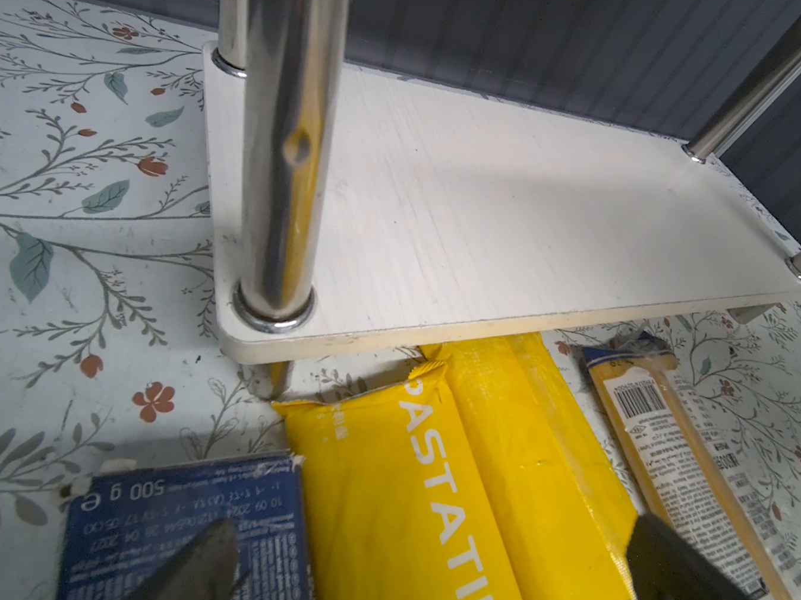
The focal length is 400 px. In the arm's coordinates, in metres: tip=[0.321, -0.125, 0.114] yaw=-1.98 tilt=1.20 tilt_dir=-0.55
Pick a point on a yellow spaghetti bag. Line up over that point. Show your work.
Yellow spaghetti bag: at (557, 496)
Where the gripper would land: (364, 583)
Gap right in the picture ≈ 0.091 m
Gap up in the picture ≈ 0.038 m
Picture right, in the arm's axes = (cos(yaw), sin(yaw)) = (cos(-1.98), sin(-1.98)) = (-0.398, -0.917)
Picture up, in the arm's axes = (-sin(yaw), cos(yaw)) = (0.917, -0.398)
Move = gap right · picture right + gap up · picture up = 0.091 · (-0.398, -0.917) + 0.038 · (0.917, -0.398) = (-0.001, -0.099) m
Goal = tip + move = (0.321, -0.125) + (-0.001, -0.099) = (0.320, -0.224) m
Length of the move = √((-0.001)² + (-0.099)²) = 0.099 m
Lined up before the move (within 0.02 m)? 0.099 ≥ 0.02, so no
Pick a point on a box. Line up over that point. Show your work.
Box: at (141, 511)
Where the gripper would land: (364, 583)
Gap right in the picture ≈ -0.078 m
Gap up in the picture ≈ 0.014 m
Picture right, in the arm's axes = (cos(yaw), sin(yaw)) = (cos(-1.98), sin(-1.98)) = (-0.398, -0.917)
Picture up, in the arm's axes = (-sin(yaw), cos(yaw)) = (0.917, -0.398)
Move = gap right · picture right + gap up · picture up = -0.078 · (-0.398, -0.917) + 0.014 · (0.917, -0.398) = (0.044, 0.066) m
Goal = tip + move = (0.321, -0.125) + (0.044, 0.066) = (0.365, -0.059) m
Length of the move = √(0.044² + 0.066²) = 0.079 m
Lined up before the move (within 0.02 m)? 0.079 ≥ 0.02, so no
